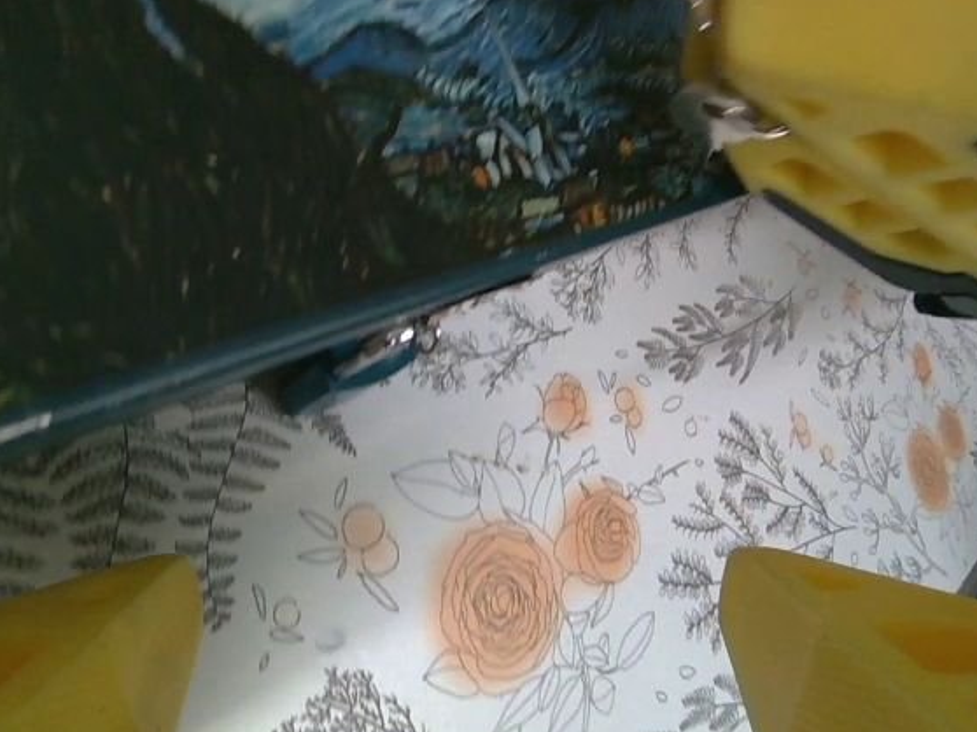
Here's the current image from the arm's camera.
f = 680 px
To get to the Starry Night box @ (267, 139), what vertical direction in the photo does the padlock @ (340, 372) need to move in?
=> up
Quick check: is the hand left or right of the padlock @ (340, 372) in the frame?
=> right
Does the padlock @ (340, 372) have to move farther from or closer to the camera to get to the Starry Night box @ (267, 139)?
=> closer
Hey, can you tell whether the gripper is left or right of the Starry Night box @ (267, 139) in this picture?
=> right
